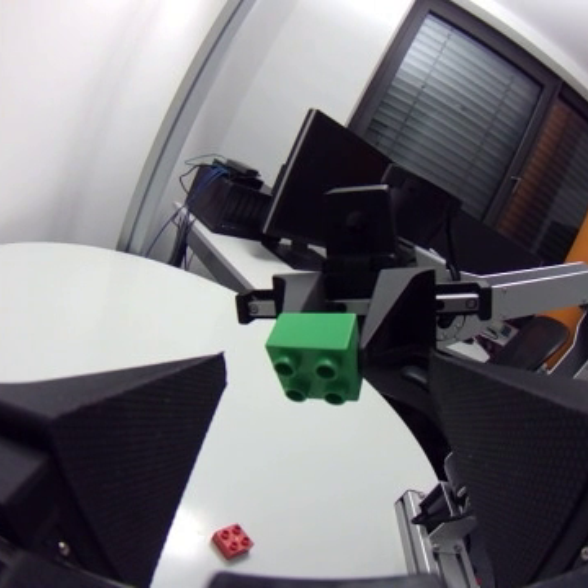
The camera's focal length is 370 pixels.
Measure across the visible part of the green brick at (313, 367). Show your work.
True size ≈ 3.3 cm
Edge pixels: (313, 314), (313, 399)
Size in pixels = 399 - 314 = 85 px
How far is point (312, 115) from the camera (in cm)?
113.6
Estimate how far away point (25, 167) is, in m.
0.58
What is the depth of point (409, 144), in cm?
259.6
